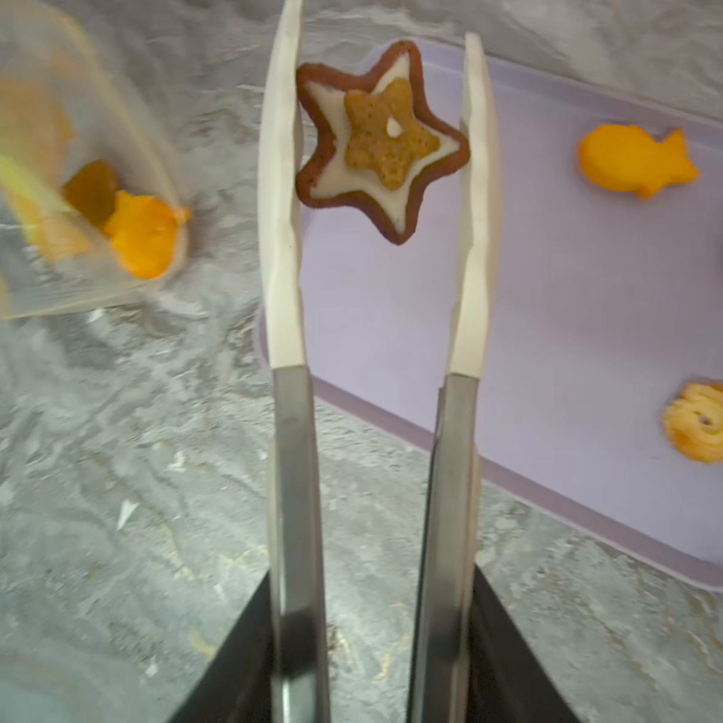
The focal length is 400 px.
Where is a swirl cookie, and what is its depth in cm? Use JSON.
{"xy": [709, 422], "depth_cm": 21.9}
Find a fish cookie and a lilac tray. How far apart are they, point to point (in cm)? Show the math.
Fish cookie: at (632, 160), depth ≈ 22.6 cm
Lilac tray: at (571, 350), depth ≈ 23.7 cm
Offset across the image ≈ 10.3 cm
Depth offset = 23.7 - 22.6 = 1.1 cm
Straight-line distance = √(offset across the image² + depth offset²) = √(10.3² + 1.1²) = 10.4 cm
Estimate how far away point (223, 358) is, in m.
0.276
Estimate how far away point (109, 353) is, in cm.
29.1
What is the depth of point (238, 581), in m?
0.261
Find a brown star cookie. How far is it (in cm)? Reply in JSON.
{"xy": [379, 140], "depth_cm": 11.3}
